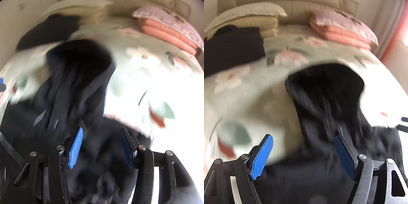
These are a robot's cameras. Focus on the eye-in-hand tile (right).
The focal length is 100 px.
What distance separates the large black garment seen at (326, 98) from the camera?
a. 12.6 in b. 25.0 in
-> a. 12.6 in
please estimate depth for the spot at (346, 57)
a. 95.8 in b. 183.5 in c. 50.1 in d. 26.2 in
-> d. 26.2 in
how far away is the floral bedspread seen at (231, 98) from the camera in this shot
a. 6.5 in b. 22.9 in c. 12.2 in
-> c. 12.2 in
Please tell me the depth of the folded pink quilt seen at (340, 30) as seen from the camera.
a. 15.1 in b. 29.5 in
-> b. 29.5 in
